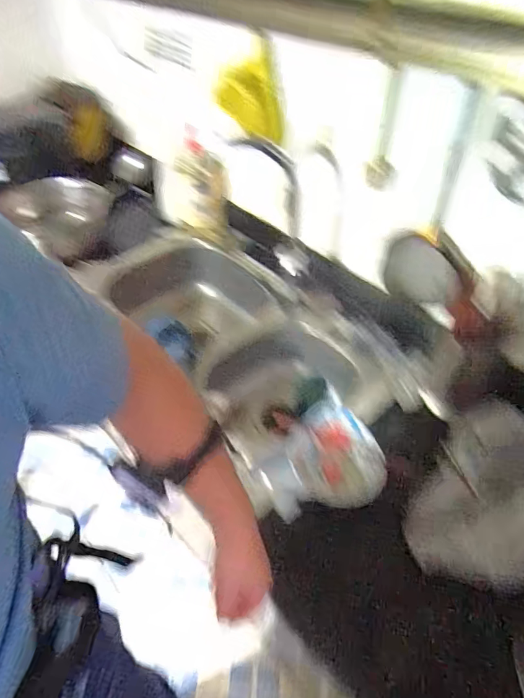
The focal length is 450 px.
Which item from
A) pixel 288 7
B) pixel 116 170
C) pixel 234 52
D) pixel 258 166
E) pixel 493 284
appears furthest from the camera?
pixel 116 170

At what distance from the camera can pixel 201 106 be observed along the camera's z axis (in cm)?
115.8

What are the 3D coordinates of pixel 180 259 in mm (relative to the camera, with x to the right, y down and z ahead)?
(-228, -250, 1251)

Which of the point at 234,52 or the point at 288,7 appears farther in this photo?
the point at 234,52

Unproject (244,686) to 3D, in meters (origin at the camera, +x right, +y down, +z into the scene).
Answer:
(-0.044, 0.863, 1.144)

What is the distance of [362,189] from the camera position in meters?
0.902

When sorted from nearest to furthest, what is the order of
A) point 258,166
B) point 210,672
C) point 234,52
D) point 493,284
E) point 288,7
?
point 288,7 < point 493,284 < point 234,52 < point 258,166 < point 210,672

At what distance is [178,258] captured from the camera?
4.106 feet

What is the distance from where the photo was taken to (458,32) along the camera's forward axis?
0.257 metres

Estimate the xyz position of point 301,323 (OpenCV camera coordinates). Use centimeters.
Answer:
(8.9, -5.7, 99.2)

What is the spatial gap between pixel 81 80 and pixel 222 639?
5.868 feet

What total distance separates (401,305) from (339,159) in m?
0.316

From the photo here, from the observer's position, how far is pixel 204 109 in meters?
1.125

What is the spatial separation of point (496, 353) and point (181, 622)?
1081mm

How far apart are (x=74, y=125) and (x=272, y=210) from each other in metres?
0.934

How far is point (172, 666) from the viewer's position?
1168 millimetres

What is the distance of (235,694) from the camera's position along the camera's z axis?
1.134 meters

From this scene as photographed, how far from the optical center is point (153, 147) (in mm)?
1466

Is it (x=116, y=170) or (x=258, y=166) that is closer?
(x=258, y=166)

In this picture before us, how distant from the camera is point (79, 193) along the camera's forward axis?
1.254 m

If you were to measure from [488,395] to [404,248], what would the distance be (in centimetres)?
30.4

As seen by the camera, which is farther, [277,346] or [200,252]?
[200,252]

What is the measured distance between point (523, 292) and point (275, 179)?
0.572m
